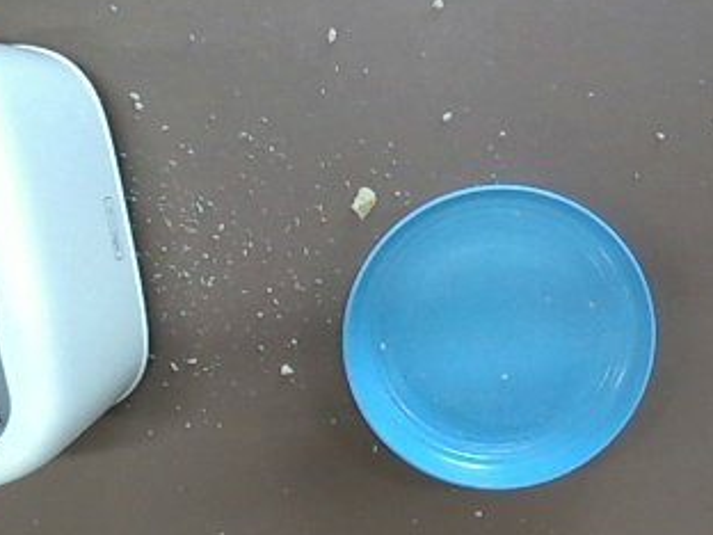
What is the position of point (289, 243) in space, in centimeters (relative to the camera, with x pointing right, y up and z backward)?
(-4.2, 1.5, -57.6)

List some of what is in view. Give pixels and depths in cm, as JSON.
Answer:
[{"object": "toaster", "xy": [21, 220], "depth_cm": 42.4}, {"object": "blue plate", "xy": [499, 334], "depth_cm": 57.3}]

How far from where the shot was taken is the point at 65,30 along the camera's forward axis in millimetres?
560

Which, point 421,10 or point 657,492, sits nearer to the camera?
point 421,10

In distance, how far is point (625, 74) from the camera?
54.9 centimetres

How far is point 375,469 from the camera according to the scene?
598 mm

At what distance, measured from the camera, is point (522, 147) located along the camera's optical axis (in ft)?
1.83

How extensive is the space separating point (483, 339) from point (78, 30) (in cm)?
32.0

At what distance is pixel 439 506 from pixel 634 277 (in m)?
0.20

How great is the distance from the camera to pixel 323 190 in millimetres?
569

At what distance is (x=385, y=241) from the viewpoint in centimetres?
54.6

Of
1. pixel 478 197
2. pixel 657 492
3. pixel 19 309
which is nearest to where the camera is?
pixel 19 309

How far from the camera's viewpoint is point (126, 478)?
23.88 inches

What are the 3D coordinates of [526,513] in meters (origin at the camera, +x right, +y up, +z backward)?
(0.117, -0.168, -0.599)

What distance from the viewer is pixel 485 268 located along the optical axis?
1.853 ft

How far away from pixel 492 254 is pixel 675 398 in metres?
0.16

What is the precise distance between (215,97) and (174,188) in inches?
2.51
